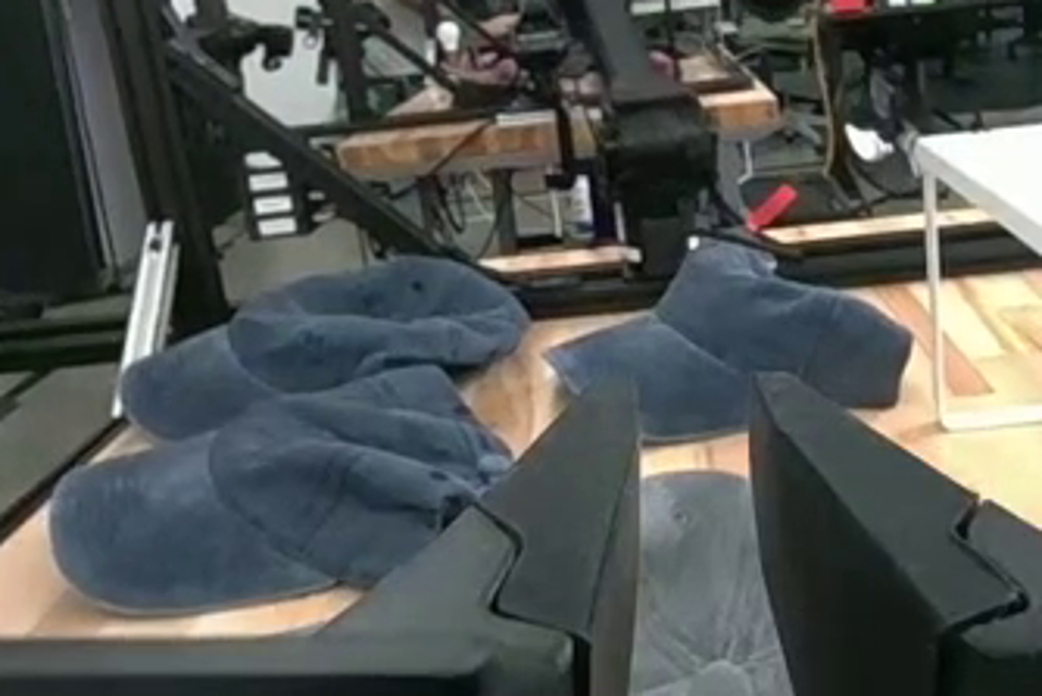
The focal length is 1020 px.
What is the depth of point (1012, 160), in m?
0.43
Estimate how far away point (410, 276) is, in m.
0.72
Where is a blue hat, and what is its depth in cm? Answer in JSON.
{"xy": [272, 510], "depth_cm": 45.9}
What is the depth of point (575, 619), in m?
0.06
